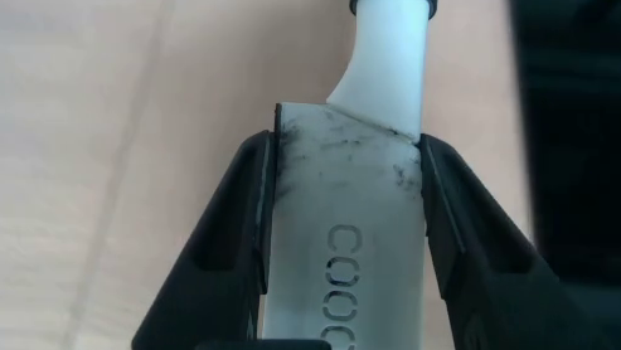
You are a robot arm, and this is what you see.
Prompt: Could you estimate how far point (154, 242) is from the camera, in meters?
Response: Roughly 0.210 meters from the viewpoint.

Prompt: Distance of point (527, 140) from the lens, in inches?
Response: Its depth is about 9.2 inches.

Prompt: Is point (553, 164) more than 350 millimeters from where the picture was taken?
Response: no

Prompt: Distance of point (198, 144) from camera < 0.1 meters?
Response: no

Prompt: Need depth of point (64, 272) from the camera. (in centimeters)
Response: Approximately 20.4 centimeters.

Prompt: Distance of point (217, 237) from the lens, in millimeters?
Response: It's 93 millimeters away.

